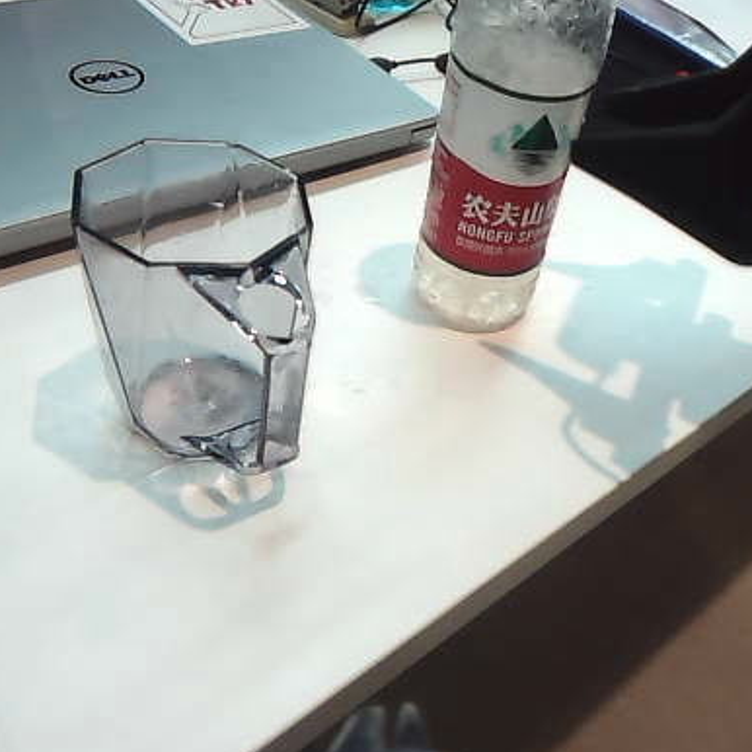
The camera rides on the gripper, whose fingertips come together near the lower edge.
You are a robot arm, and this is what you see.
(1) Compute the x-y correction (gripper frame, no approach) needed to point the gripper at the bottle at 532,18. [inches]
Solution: 1.1 to the right / 1.6 up
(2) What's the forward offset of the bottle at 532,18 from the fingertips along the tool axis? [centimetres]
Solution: 30.3
